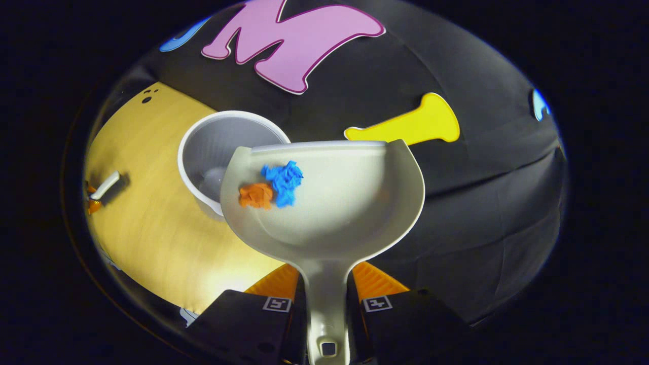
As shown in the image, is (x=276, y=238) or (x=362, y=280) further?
(x=276, y=238)

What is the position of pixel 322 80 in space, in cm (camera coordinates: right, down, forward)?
(-0.6, -26.2, 28.3)

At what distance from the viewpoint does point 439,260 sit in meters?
0.54

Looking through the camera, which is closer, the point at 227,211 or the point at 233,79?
the point at 227,211

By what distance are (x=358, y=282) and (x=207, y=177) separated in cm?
44.3

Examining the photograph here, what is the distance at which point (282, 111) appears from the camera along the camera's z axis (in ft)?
1.29

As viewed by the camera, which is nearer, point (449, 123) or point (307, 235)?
point (307, 235)

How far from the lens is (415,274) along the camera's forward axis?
594 millimetres

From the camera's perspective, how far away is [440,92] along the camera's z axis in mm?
218

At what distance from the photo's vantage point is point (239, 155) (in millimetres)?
177

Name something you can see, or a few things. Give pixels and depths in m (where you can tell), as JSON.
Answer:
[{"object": "dustpan", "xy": [330, 202], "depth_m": 0.176}, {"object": "blue scrap", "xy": [283, 182]}, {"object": "orange scrap", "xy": [256, 194], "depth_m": 0.164}, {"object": "garbage bin", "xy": [212, 147], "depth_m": 0.303}]

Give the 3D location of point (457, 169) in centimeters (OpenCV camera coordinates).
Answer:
(42.2, -6.4, 38.8)

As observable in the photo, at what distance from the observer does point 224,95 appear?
0.35 m

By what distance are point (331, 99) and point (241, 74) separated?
259 millimetres

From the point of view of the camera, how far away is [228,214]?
0.426ft

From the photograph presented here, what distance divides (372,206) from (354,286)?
0.351 ft

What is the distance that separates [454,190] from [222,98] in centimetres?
90.3

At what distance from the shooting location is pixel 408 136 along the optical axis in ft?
1.16
